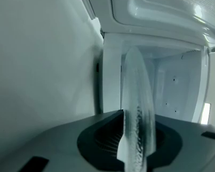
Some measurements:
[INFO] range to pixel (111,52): 4.6 inches.
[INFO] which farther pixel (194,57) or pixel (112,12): Pixel (194,57).
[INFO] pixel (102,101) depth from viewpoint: 5.5 inches.
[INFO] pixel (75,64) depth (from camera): 3.5 inches.
